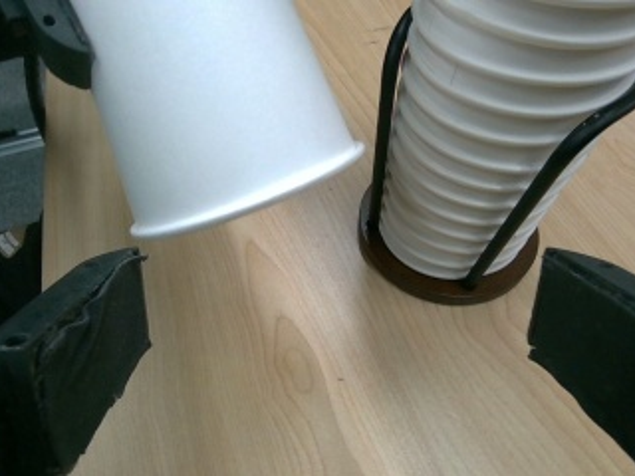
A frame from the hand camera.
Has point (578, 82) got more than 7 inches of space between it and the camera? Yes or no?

No

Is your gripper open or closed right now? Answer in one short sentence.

My gripper is open, with its two dark fingers spread apart.

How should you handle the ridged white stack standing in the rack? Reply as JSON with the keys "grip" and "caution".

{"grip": "gentle, taking only the topmost piece by its rim", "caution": "avoid squeezing the stack or tipping the rack over"}

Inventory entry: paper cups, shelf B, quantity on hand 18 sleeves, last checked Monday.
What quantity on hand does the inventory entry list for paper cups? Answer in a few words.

18 sleeves

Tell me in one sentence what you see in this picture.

On a light wood-grain surface, a stack of ridged white cups stands in a dark metal rack with a round brown base, while a smooth white cup-like object tilts in from the top left near dark equipment.

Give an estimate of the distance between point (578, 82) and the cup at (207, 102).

Best guess: 4.5 inches.

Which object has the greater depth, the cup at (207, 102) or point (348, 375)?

Point (348, 375) is further.

